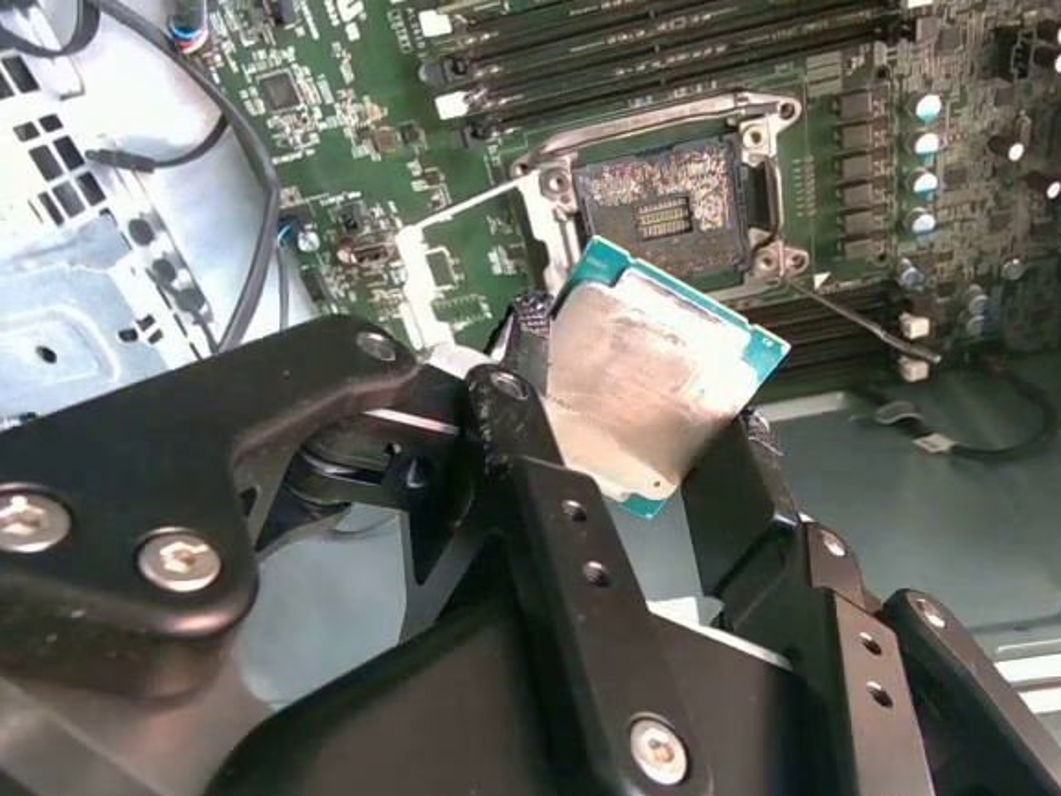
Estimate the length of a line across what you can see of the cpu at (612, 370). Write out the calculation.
True size: about 4.0 cm
Opposite edges: (548, 333), (718, 431)
Size in pixels = sqrt((718 - 548)^2 + (431 - 333)^2) = 196 px
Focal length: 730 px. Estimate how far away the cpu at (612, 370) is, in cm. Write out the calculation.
Depth = focal length * true size / size in pixels = 730 * 4.0 / 196 = 14.9 cm
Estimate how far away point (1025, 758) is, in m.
0.088
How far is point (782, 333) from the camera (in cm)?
29.8
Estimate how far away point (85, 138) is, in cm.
26.5
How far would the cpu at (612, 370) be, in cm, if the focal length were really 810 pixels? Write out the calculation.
Depth = focal length * true size / size in pixels = 810 * 4.0 / 196 = 16.5 cm
